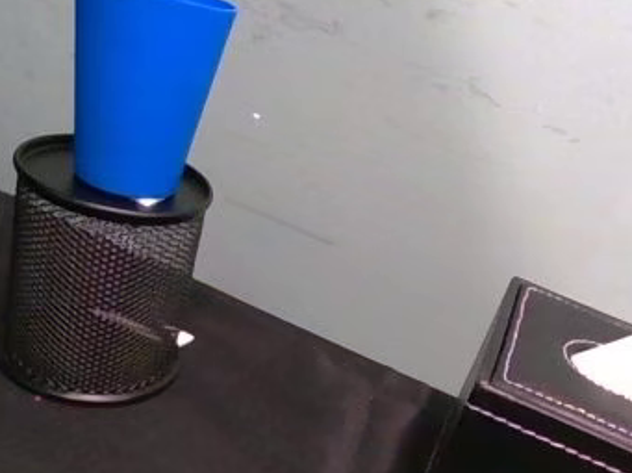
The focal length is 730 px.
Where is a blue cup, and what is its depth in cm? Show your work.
Location: (151, 34)
Endpoints: (77, 67), (203, 106)
Apparent span = sqrt((203 - 77)**2 + (106 - 67)**2) = 132 px
Actual span ~ 4.9 cm
Depth = focal length * actual span / apparent span = 730 * 4.9 / 132 = 27.1 cm
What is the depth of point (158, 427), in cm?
33.1
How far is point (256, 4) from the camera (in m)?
0.658
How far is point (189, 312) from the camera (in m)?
0.430
